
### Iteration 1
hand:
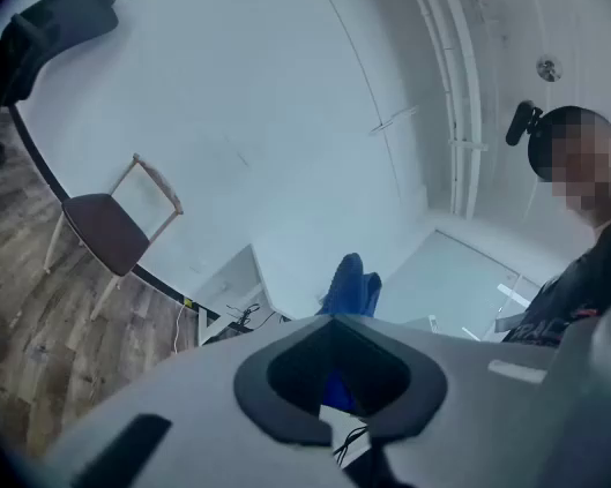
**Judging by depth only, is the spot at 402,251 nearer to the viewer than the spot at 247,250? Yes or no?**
no

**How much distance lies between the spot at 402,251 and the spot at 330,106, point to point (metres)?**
They're about 1.88 meters apart.

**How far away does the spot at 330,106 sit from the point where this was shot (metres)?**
It's about 0.97 meters away.

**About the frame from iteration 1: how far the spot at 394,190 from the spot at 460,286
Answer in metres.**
It's about 1.26 meters.

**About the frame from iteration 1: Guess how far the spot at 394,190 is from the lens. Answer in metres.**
1.54 meters or so.


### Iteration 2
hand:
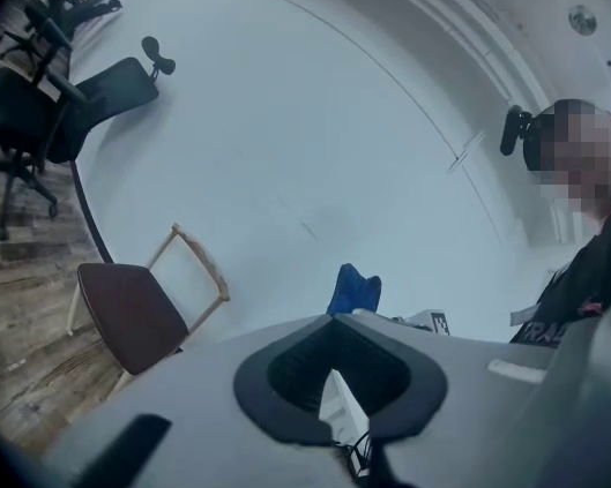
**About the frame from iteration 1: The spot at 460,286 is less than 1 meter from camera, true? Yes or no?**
no


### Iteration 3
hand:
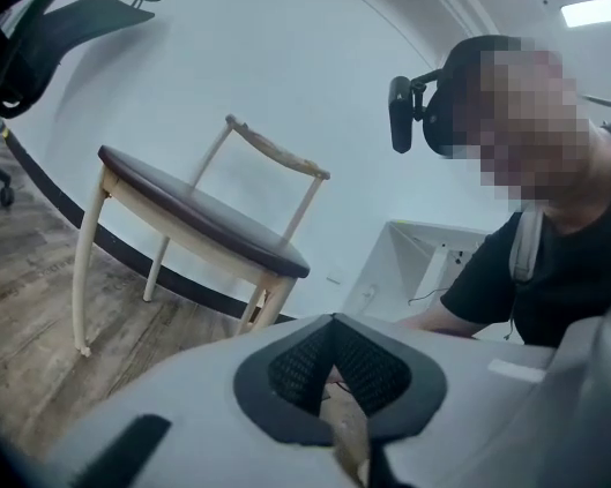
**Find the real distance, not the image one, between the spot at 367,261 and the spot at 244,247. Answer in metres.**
That's roughly 0.81 meters.

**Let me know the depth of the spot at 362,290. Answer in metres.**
Looks like 0.92 meters.


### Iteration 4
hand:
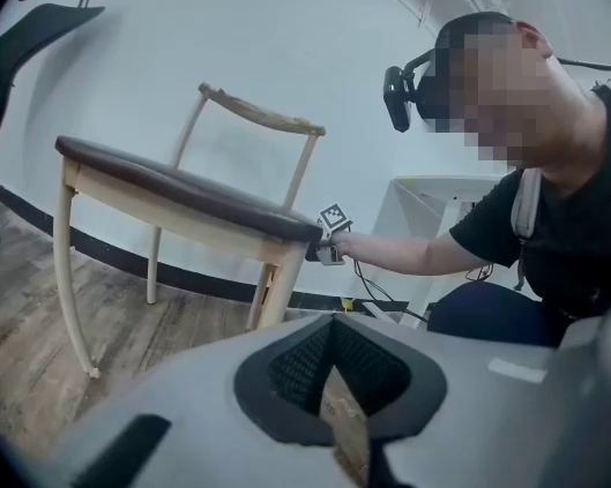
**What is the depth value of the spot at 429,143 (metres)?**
About 0.81 meters.

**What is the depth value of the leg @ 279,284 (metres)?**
I'd estimate 0.19 meters.

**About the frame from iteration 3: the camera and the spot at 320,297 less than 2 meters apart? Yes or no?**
yes

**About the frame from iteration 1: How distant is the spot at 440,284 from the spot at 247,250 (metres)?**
About 1.95 meters, straight-line.

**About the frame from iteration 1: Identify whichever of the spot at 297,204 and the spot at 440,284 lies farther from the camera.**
The spot at 440,284, by depth.

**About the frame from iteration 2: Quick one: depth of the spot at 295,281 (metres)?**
Depth: 0.83 meters.

